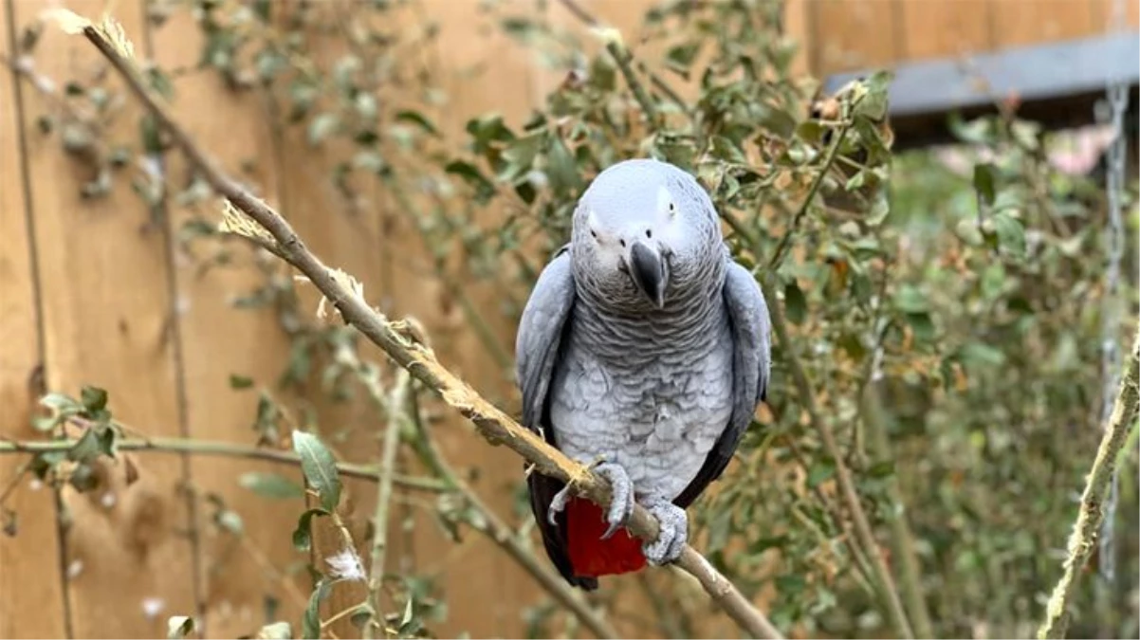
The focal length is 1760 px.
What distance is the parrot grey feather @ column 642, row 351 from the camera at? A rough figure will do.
approx. 89 cm
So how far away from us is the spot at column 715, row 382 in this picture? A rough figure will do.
approx. 93 cm
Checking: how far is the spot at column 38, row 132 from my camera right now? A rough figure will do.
approx. 122 cm
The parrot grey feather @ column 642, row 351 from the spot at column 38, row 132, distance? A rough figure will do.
approx. 54 cm
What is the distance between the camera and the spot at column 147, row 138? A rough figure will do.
approx. 127 cm
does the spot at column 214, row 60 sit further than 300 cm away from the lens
no
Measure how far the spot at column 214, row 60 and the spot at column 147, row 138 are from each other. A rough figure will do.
approx. 9 cm
